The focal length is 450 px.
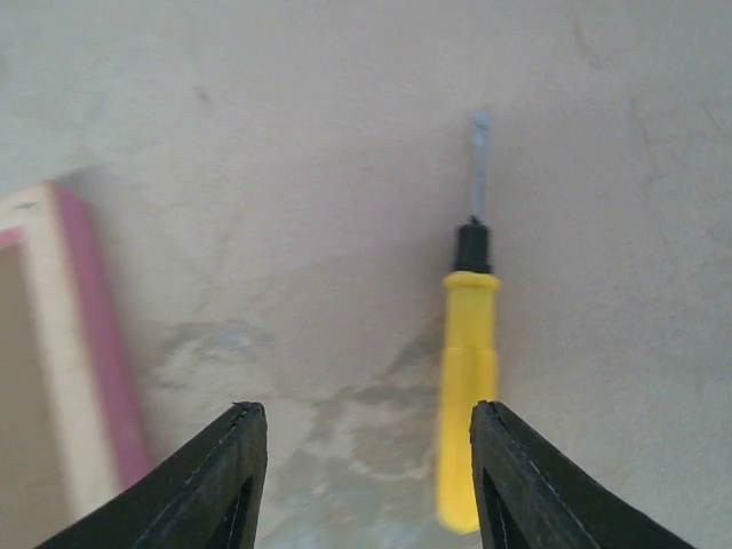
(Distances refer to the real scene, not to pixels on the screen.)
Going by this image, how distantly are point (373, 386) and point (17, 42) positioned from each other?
244 mm

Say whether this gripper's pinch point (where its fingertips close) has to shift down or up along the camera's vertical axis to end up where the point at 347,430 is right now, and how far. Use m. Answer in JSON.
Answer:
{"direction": "down", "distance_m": 0.023}

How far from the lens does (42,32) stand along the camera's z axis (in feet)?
0.733

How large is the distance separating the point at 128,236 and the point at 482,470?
16.7 centimetres

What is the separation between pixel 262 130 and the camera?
196 millimetres

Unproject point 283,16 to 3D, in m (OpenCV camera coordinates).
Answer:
(-0.040, -0.122, 0.212)

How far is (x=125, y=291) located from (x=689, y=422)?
0.700ft

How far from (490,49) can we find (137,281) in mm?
180

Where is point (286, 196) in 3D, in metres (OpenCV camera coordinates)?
(-0.033, -0.031, 0.185)

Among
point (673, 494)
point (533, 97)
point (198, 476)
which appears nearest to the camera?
point (198, 476)

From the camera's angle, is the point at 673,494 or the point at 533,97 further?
the point at 533,97

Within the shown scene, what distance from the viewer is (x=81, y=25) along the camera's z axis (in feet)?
0.729

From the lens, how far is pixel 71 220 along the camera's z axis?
17.9 cm

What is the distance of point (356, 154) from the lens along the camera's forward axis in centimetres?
18.8

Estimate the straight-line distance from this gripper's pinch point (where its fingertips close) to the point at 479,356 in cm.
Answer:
6.0

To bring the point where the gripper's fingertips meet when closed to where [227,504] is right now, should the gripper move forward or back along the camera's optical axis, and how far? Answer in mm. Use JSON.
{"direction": "back", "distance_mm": 26}

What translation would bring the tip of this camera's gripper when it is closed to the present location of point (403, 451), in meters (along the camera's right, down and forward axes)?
(0.012, 0.029, 0.059)

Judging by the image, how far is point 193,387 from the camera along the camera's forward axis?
6.58 inches

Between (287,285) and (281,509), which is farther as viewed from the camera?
(287,285)

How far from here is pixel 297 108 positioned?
197mm

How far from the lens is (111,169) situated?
7.77 inches

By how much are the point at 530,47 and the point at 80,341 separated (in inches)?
8.53

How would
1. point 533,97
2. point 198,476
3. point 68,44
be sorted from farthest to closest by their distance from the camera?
point 68,44, point 533,97, point 198,476

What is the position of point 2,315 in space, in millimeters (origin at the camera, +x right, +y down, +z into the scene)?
(-146, 17, 178)

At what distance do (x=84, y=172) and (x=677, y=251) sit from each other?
0.248m

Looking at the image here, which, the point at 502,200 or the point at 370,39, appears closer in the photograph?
the point at 502,200

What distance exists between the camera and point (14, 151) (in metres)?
0.205
